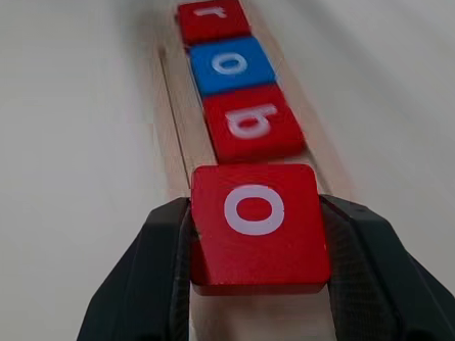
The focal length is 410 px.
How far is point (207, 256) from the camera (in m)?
0.09
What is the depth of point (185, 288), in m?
0.07
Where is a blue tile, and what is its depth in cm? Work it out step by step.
Pixel: (231, 64)
Edges: (194, 72), (266, 57)
Size in pixels = sqrt((266 - 194)**2 + (72 - 57)**2) = 74 px
Physical size ~ 3.1 cm
Depth = focal length * physical size / size in pixels = 410 * 3.1 / 74 = 17.2 cm
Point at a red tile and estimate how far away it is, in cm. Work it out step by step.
Pixel: (256, 213)
Edges: (197, 230), (322, 227)
Size in pixels = sqrt((322 - 197)**2 + (230 - 227)**2) = 125 px
Physical size ~ 2.9 cm
Depth = focal length * physical size / size in pixels = 410 * 2.9 / 125 = 9.5 cm
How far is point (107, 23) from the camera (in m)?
0.23
